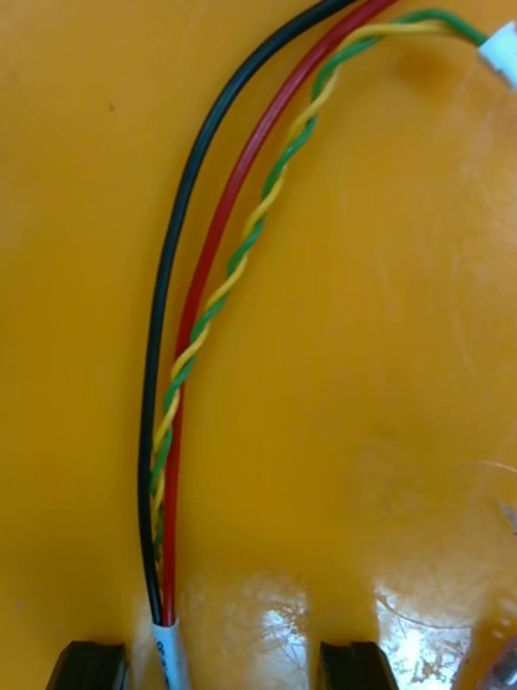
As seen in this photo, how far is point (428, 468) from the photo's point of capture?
8.8cm

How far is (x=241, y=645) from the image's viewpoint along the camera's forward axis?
0.318 feet

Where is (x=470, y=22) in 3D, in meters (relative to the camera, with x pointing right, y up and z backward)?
(0.025, 0.039, -0.073)

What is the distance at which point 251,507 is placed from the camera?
90mm

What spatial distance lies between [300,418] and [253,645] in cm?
4.3

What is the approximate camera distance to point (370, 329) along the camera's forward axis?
82 millimetres

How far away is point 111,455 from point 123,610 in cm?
2.9

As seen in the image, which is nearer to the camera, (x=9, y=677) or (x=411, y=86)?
(x=411, y=86)

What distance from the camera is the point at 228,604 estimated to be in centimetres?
9.5

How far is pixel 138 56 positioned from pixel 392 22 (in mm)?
31

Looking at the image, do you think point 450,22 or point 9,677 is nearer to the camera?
point 450,22

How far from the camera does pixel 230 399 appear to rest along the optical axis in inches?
3.35

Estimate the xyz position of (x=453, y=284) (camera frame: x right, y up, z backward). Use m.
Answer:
(0.027, 0.008, -0.081)

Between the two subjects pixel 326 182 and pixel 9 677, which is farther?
pixel 9 677

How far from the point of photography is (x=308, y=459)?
88 mm

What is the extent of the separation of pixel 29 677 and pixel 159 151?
93 mm

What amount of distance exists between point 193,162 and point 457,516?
66 millimetres

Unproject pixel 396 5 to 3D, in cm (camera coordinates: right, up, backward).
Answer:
(1.6, 4.1, -7.2)

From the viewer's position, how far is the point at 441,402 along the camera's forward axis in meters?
0.085

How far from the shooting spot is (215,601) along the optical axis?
3.72 inches
